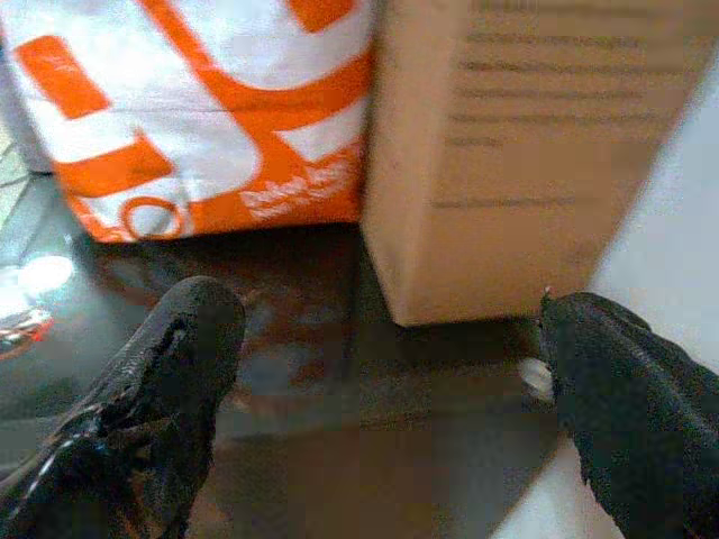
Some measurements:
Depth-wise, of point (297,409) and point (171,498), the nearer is point (171,498).
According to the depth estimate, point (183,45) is 32.4 cm from the camera.
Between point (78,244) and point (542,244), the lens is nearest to point (542,244).
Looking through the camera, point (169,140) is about 36.8 cm away.
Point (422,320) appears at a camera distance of 37.4 cm.
